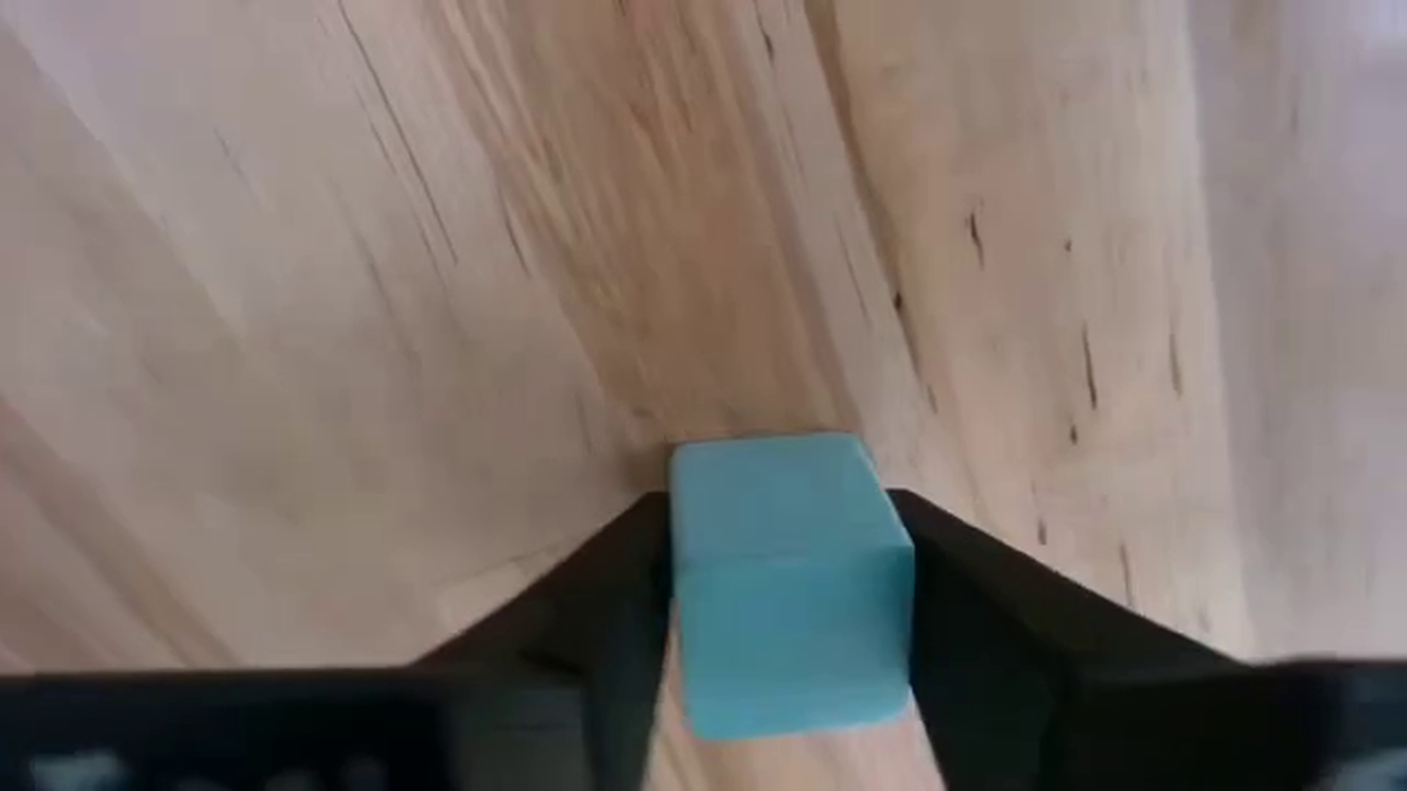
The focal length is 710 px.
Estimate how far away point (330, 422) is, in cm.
10.8
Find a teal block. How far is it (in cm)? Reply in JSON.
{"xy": [794, 548], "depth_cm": 8.6}
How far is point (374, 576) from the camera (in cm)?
11.9
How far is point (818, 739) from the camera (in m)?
0.142
